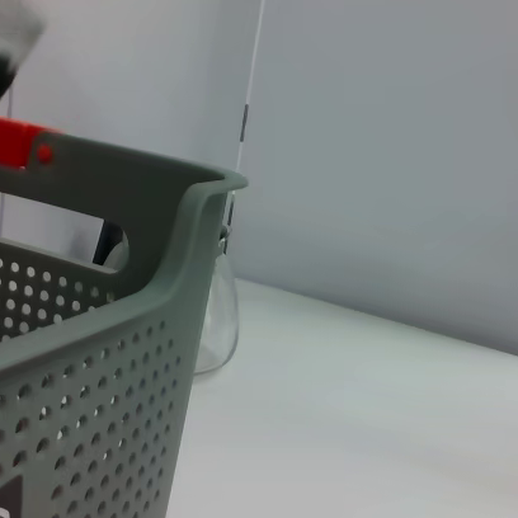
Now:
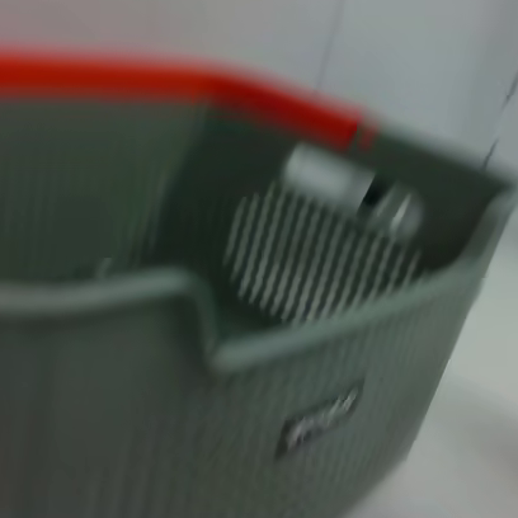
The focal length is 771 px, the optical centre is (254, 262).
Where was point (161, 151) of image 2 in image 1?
out of view
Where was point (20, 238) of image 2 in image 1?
out of view
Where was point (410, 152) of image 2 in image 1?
[103, 161]
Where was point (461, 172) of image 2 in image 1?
[165, 175]
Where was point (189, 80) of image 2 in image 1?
out of view
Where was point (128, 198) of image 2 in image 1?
out of view
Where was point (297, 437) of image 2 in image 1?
out of view
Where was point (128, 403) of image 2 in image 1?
out of view
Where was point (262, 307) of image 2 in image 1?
out of view
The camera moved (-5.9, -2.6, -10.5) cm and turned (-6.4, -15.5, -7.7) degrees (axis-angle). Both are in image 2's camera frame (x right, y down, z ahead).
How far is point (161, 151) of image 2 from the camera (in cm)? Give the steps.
In image 1: out of view, so can't triangulate
Depth ≈ 53.2 cm
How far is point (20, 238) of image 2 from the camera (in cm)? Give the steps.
In image 1: out of view, so can't triangulate
Depth ≈ 48.2 cm
